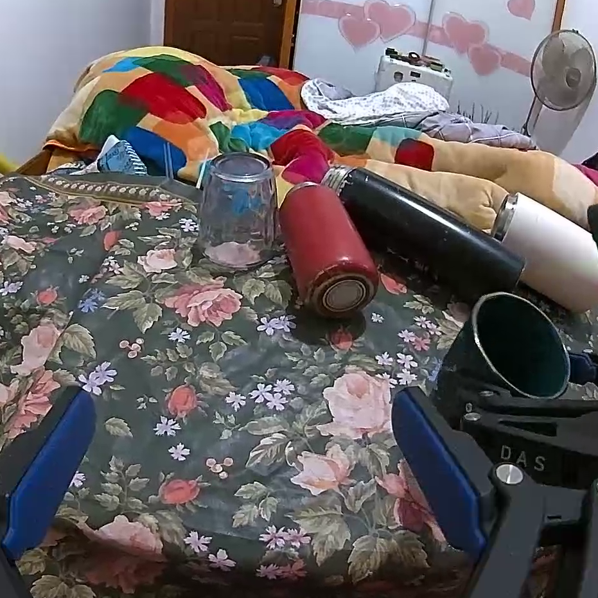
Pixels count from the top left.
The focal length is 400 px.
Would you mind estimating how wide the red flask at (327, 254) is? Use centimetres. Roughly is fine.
Best guess: 6 centimetres.
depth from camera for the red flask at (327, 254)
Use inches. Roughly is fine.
I'd estimate 10 inches.
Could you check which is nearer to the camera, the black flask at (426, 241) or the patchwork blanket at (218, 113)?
The black flask, it seems.
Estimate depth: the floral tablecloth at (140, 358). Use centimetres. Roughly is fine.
26 centimetres, roughly.
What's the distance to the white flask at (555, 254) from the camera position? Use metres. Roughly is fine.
I'd say 0.28 metres.
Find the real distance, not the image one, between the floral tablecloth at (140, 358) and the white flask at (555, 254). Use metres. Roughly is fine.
They're about 0.37 metres apart.
